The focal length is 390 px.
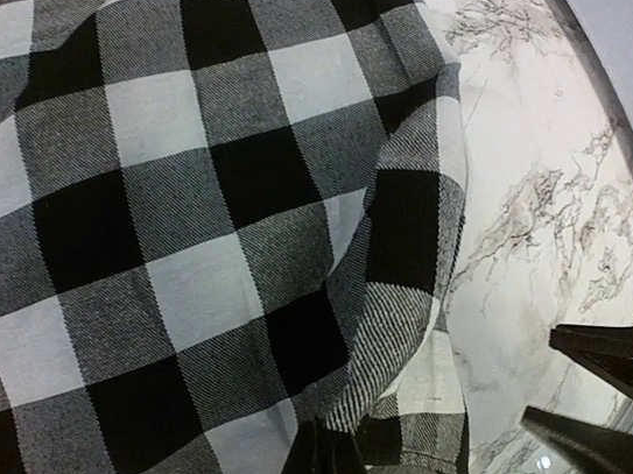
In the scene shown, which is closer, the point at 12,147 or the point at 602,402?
the point at 12,147

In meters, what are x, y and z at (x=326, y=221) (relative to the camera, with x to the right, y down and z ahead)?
(0.005, -0.007, 0.172)

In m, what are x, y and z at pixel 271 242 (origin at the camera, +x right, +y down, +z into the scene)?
(-0.019, 0.002, 0.163)

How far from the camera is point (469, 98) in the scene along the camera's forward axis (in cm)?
21.8

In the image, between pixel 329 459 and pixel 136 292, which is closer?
pixel 329 459

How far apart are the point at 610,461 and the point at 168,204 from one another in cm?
20.1

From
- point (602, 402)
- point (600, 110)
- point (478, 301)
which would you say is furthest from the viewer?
point (600, 110)

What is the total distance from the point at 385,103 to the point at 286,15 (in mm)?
68

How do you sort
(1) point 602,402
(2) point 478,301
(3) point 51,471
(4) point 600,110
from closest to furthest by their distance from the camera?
(3) point 51,471, (2) point 478,301, (1) point 602,402, (4) point 600,110

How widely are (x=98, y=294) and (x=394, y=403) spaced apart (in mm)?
124

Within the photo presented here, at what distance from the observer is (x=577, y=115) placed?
258 millimetres

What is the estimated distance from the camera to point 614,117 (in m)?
0.282

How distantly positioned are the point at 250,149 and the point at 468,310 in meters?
0.140

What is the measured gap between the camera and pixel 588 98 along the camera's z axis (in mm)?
268

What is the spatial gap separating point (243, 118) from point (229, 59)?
0.031 meters

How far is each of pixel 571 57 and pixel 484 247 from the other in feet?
0.705

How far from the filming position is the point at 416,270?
0.120 meters

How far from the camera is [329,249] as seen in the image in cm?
17.1

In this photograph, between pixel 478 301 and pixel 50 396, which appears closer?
pixel 50 396

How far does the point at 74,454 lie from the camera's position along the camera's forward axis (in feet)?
0.407

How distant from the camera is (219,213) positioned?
6.24 inches

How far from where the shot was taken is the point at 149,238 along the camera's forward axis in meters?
0.148

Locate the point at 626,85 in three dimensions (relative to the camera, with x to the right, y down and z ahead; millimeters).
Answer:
(260, -127, 242)
